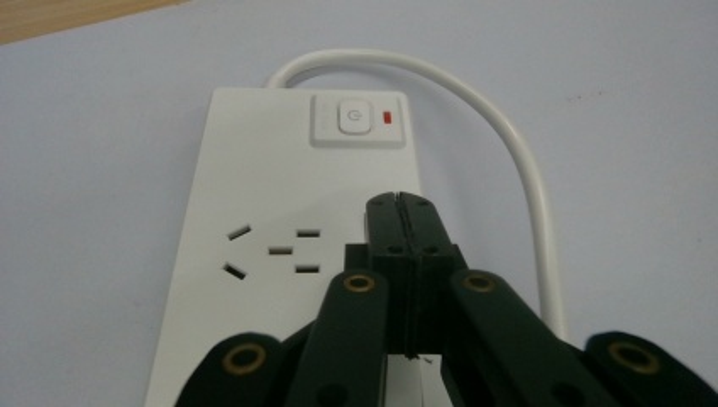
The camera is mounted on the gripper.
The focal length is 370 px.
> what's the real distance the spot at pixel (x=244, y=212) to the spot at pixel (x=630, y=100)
~22.3cm
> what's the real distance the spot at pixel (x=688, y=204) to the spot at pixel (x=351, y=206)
~16.8cm
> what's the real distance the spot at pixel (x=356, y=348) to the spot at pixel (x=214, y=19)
~22.7cm
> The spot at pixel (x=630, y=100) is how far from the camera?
~21.1cm
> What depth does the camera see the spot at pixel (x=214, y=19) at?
~21.9cm
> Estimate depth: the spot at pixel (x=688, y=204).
~17.7cm
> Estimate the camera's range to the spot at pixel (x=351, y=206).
~13.4cm
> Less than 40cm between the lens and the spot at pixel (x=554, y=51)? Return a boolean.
true
